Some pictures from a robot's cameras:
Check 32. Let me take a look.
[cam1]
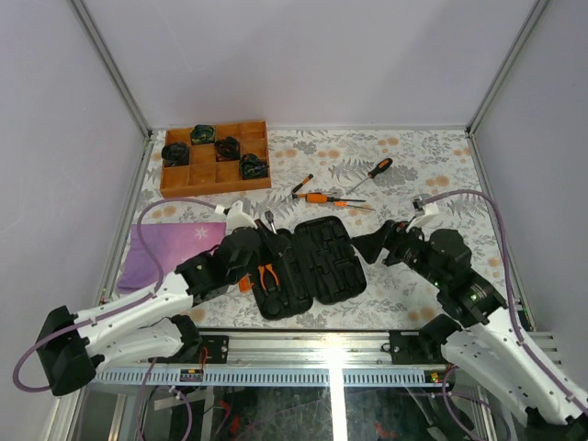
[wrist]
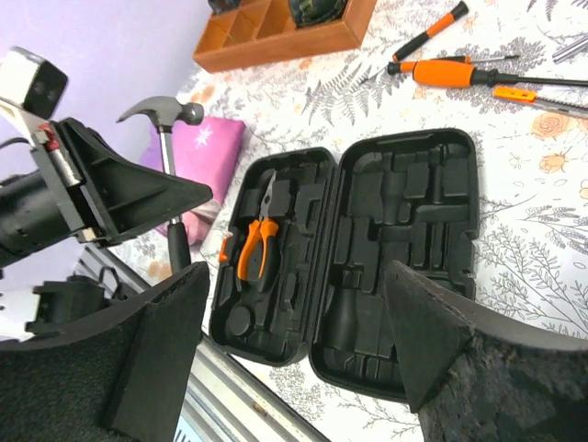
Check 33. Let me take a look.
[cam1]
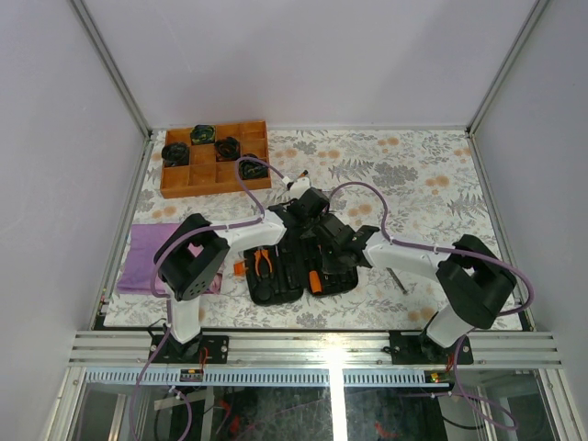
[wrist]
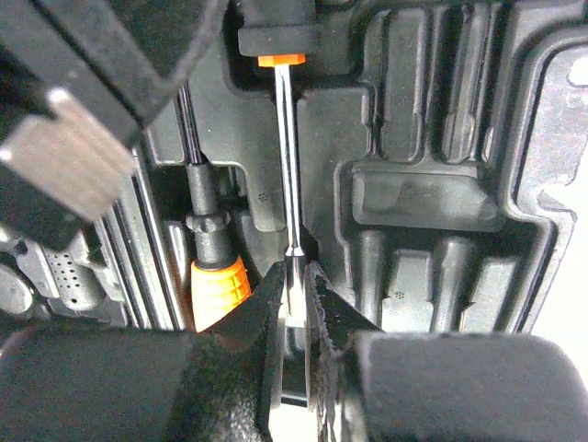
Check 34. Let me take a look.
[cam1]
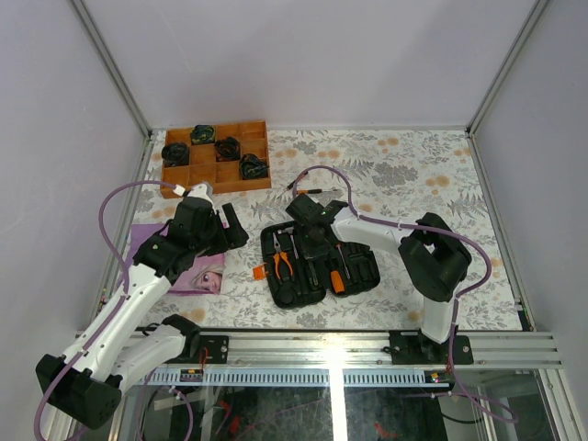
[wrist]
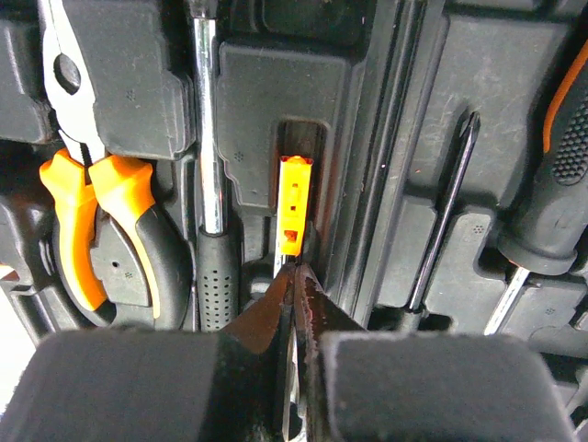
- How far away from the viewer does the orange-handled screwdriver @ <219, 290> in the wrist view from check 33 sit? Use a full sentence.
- From where the picture was taken, the orange-handled screwdriver @ <219, 290> in the wrist view from check 33 is about 136 mm away.
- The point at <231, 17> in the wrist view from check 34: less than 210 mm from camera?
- Yes
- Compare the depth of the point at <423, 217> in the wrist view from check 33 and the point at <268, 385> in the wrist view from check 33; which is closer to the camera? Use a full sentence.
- Of the point at <423, 217> in the wrist view from check 33 and the point at <268, 385> in the wrist view from check 33, the lower depth value goes to the point at <268, 385> in the wrist view from check 33.
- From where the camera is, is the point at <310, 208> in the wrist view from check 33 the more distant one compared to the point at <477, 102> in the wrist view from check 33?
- Yes
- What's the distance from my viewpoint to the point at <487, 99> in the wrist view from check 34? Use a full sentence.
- From where the picture was taken, the point at <487, 99> in the wrist view from check 34 is about 113 mm away.
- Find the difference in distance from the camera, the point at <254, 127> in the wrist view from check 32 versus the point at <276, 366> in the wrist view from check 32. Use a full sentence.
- The difference in camera distance, the point at <254, 127> in the wrist view from check 32 minus the point at <276, 366> in the wrist view from check 32, is 208 mm.
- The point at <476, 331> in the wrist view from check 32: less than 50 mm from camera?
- No
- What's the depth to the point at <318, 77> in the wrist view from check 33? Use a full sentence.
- The point at <318, 77> in the wrist view from check 33 sits 102 mm from the camera.
